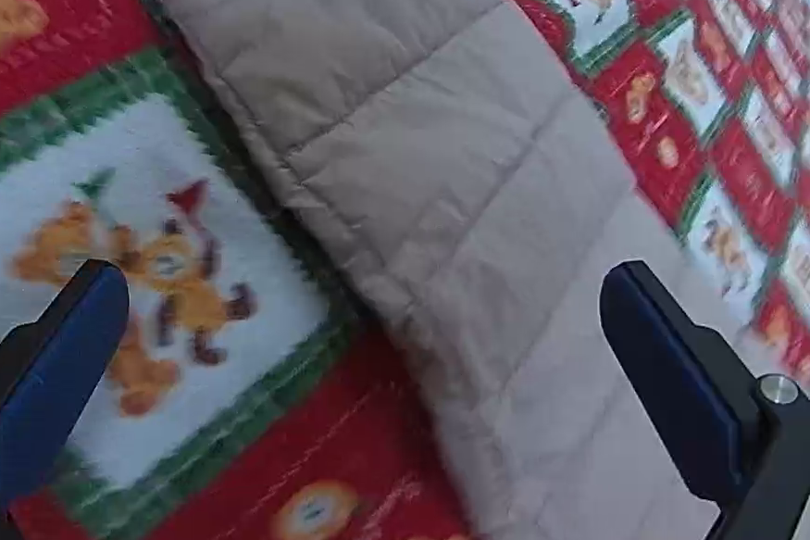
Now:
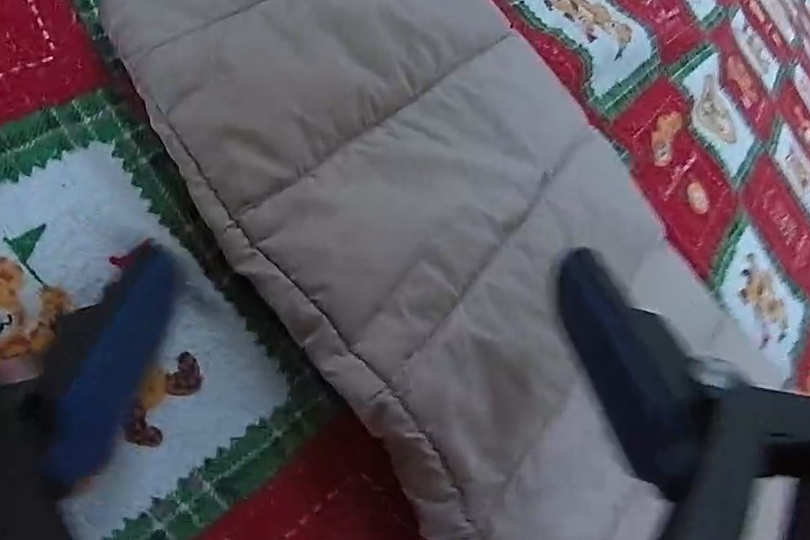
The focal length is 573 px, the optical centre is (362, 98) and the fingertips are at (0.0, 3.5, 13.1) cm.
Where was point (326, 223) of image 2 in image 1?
[360, 163]
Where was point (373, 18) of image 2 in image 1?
out of view
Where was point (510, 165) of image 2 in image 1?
[507, 117]
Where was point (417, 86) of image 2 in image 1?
[429, 45]
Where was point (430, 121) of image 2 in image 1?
[440, 77]
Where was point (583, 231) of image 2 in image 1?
[567, 175]
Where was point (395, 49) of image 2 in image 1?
[410, 12]
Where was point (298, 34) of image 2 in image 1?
out of view
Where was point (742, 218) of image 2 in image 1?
[710, 173]
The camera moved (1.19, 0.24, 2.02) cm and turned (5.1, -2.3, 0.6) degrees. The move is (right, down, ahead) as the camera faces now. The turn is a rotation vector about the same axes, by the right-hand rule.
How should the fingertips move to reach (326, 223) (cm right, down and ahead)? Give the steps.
In image 1: (360, 163)
Lens distortion: small
Without the rotation = (360, 163) rotated by (-5.1, 2.3, -0.6) degrees = (384, 215)
Shift in x = 384 - 326 = 58 px
Pixels from centre = 384 - 362 = 22 px
Depth = (focal length · move right - pixels from centre · move ahead) / shift = (573 · 1.19 - 22 · 2.02) / 58 = (681.87 - 44.44) / 58 = 637.43 / 58 = 11.0 cm
Right of the camera = (x - centre x) · depth / focal length = (326 - 362) · 11.0 / 573 = -0.7 cm
Down from the camera = (y - centre y) · depth / focal length = (223 - 98) · 11.0 / 573 = 2.4 cm
Offset = (right, down, depth) - fingertips = (-0.7, 2.4, 11.0) - (0.0, 3.5, 13.1) = (-0.7, -1.1, -2.1) cm
Would the fingertips close on that exact spot? maybe
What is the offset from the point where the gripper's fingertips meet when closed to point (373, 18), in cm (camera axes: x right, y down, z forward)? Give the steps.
In image 1: out of view, so can't triangulate
Depth ≈ 15.0 cm
Right of the camera = (x - centre x) · depth / focal length = (373 - 362) · 15.0 / 573 = 0.3 cm
Down from the camera = (y - centre y) · depth / focal length = (18 - 98) · 15.0 / 573 = -2.1 cm
Offset = (right, down, depth) - fingertips = (0.3, -2.1, 15.0) - (0.0, 3.5, 13.1) = (0.3, -5.6, 1.9) cm
Would the fingertips close on that exact spot? no
